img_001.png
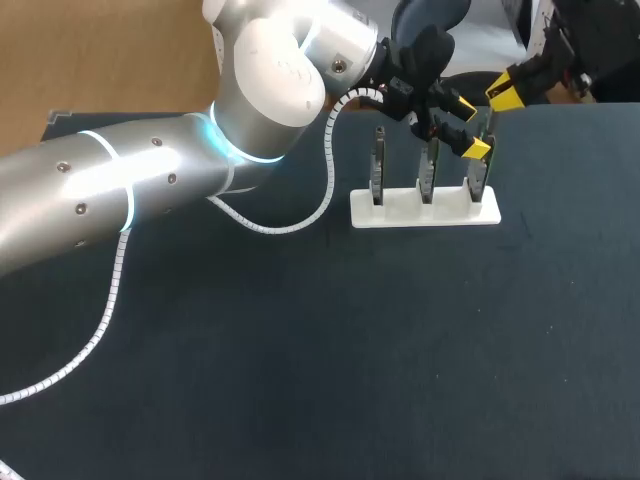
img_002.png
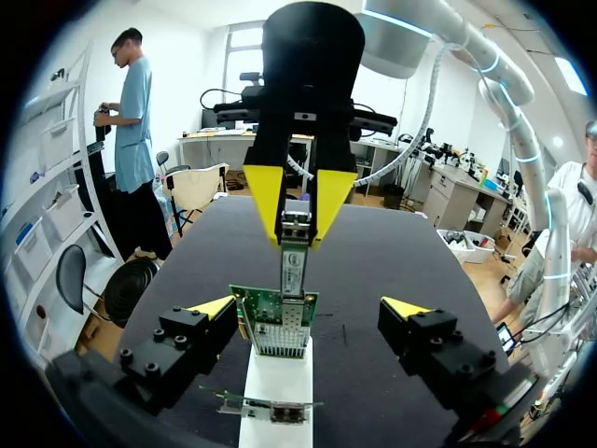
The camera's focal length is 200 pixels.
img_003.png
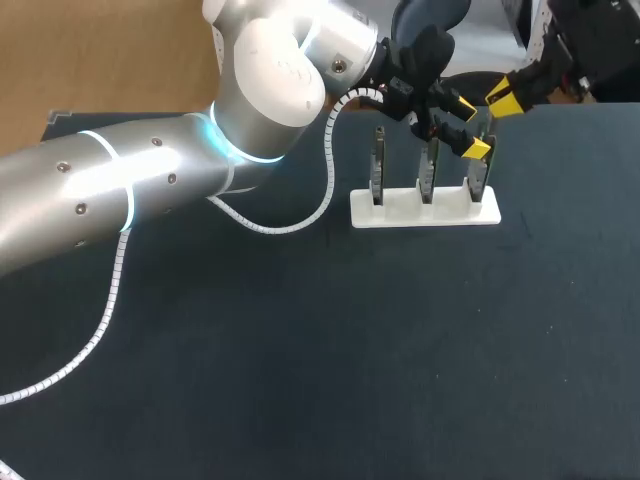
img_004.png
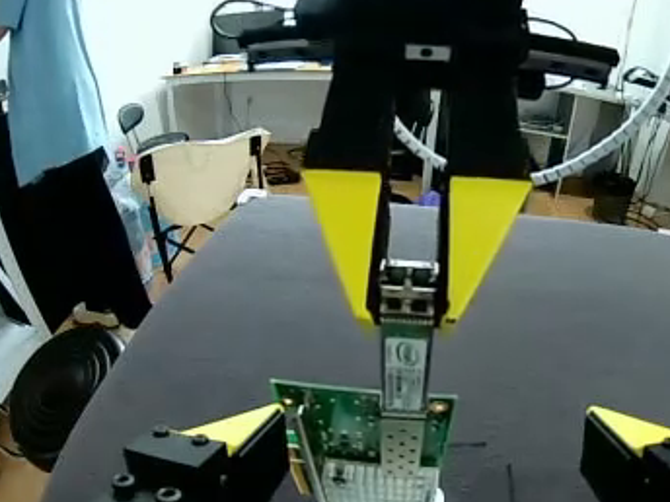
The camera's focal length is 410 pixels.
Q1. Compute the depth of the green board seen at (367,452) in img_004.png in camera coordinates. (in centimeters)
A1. 15.0 cm

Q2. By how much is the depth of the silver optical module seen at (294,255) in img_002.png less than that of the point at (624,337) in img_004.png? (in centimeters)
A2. 20.9 cm

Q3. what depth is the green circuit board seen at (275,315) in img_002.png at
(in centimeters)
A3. 14.8 cm

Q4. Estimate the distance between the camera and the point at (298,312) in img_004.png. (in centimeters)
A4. 39.3 cm

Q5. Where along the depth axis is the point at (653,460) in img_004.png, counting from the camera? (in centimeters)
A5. 5.5 cm

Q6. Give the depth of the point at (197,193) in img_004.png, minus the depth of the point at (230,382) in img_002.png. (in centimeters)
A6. 116.4 cm

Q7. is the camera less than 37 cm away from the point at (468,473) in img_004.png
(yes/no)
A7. Yes

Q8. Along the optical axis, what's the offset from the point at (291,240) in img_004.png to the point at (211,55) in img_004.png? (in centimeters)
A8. 239.5 cm

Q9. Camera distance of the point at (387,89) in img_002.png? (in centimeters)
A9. 213.4 cm

